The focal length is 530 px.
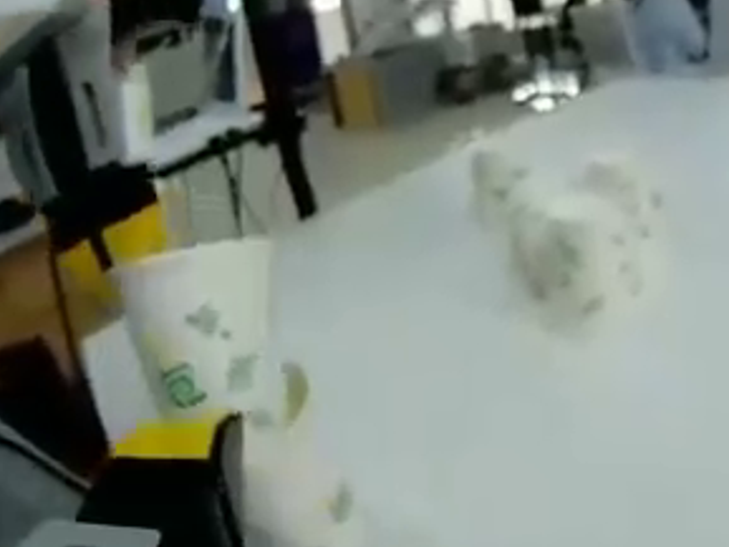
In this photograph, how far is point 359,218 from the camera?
0.67 m

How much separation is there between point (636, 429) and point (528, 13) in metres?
4.78

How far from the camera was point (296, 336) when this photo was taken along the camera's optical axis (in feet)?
1.47

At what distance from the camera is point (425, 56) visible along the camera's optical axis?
4.78 meters

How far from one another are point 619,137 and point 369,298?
46.1cm

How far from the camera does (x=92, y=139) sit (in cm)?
19.3

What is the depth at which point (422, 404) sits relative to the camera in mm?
321

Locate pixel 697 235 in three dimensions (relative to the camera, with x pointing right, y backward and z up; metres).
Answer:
(0.270, -0.378, 0.026)

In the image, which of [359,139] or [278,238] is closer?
[278,238]

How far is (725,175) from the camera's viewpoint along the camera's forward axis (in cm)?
46.3

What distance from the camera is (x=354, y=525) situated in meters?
0.23

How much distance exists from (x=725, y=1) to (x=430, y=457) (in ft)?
3.62

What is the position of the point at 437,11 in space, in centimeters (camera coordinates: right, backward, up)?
(60.8, -479.6, 255.3)

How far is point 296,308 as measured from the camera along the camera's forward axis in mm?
494

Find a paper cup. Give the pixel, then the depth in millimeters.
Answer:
(210, 339), 186 millimeters

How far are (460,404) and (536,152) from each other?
523 millimetres

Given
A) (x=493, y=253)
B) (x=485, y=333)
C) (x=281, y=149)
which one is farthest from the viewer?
(x=281, y=149)

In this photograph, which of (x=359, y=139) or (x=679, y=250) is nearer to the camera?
(x=679, y=250)
